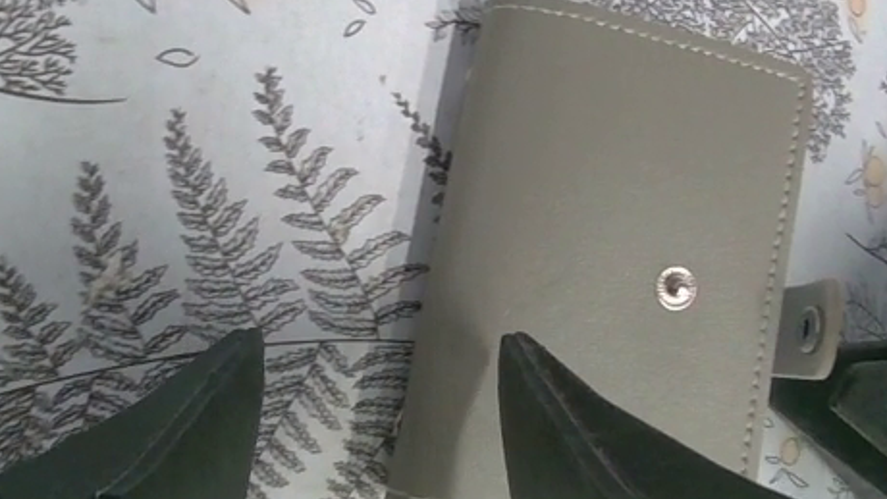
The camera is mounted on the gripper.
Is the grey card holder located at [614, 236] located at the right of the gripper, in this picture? yes
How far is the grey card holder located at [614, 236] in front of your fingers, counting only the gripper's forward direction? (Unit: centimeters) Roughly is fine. 3 centimeters
